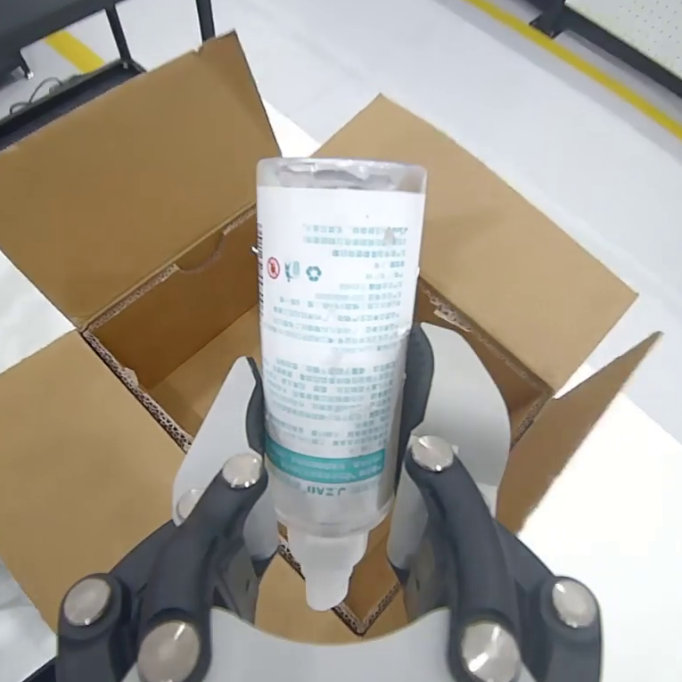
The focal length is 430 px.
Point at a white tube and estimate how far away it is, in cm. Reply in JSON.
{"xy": [341, 228], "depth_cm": 9.3}
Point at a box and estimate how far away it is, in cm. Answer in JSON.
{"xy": [127, 209], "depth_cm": 30.8}
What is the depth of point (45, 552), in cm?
25.4
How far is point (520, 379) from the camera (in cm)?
35.9
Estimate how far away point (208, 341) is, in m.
0.48
